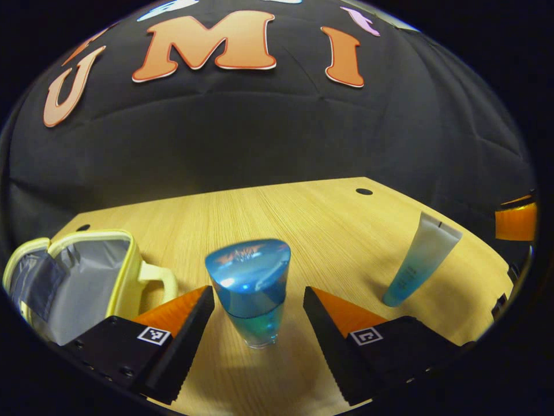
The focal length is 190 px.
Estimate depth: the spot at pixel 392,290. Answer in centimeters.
16.6 centimeters.

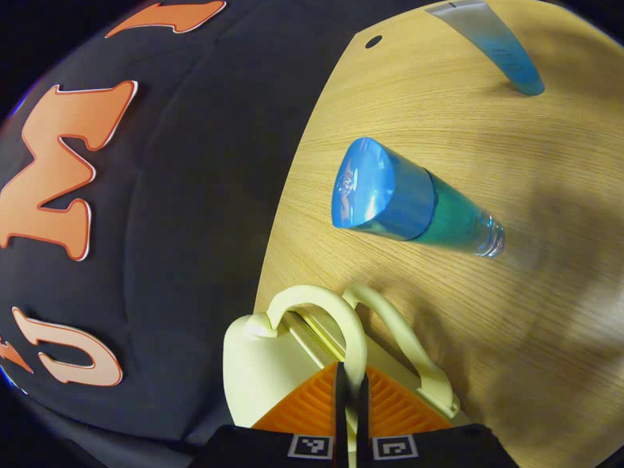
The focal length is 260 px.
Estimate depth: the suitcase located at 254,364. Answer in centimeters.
18.3 centimeters.

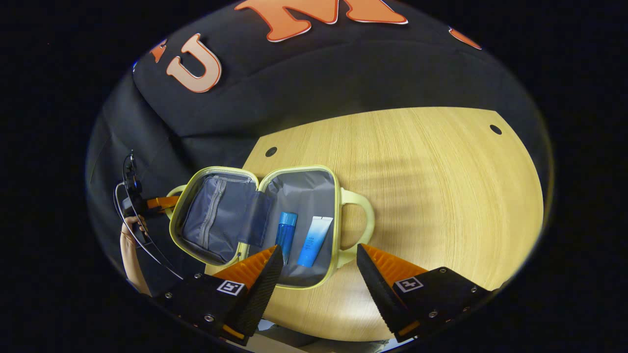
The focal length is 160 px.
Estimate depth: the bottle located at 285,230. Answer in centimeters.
32.2 centimeters.

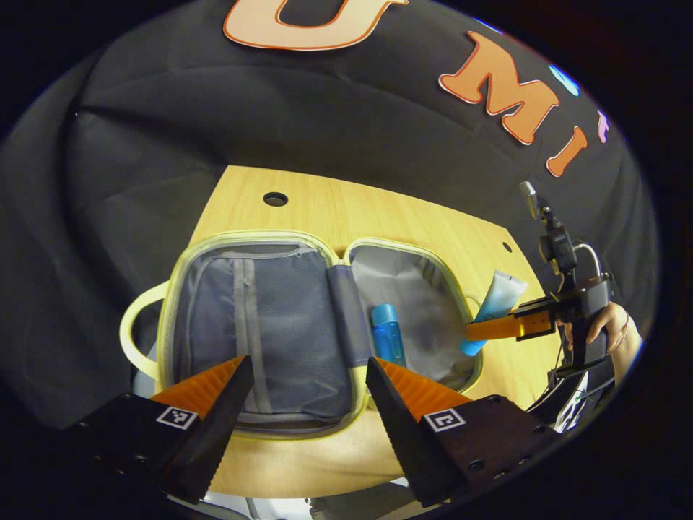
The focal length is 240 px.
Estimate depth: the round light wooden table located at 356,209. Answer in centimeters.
54.3 centimeters.

